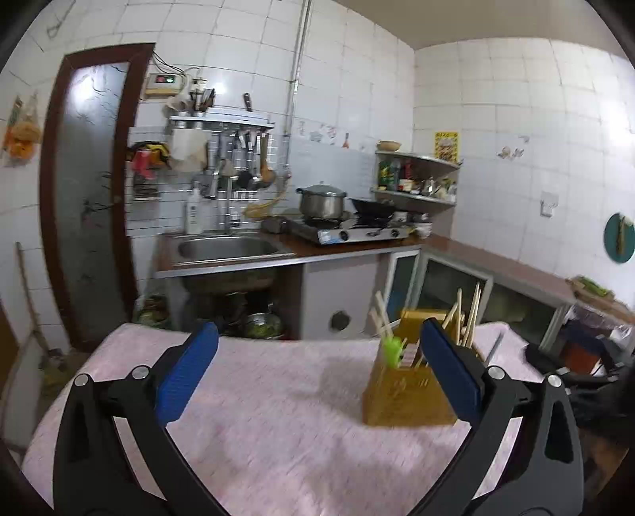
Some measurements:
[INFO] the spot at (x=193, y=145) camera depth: 101 cm
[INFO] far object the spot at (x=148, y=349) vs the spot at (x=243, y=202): The spot at (x=243, y=202)
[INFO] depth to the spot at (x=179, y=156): 97 cm
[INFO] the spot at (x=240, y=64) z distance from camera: 110 cm
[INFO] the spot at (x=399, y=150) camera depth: 204 cm
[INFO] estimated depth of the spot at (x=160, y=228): 117 cm
